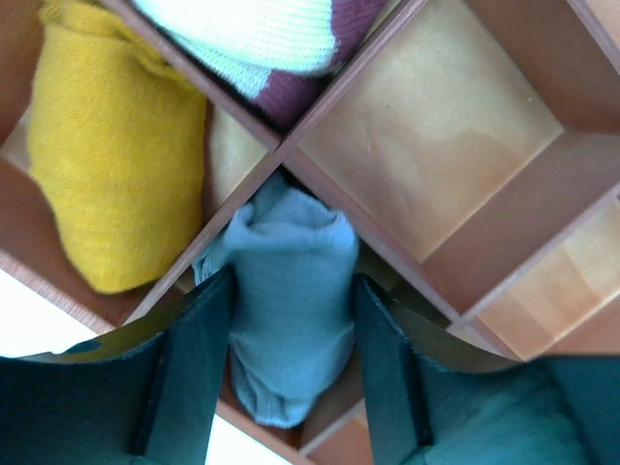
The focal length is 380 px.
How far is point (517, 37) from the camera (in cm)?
13.0
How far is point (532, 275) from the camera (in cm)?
17.6
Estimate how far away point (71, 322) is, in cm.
18.4
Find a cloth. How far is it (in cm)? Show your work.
Pixel: (117, 125)
Edges: (110, 292), (120, 20)
Apparent size = sqrt((120 - 110)^2 + (292 - 20)^2) = 272 px
Real size: about 8.5 cm
Distance from the camera = focal length * real size / apparent size = 380 * 8.5 / 272 = 11.9 cm
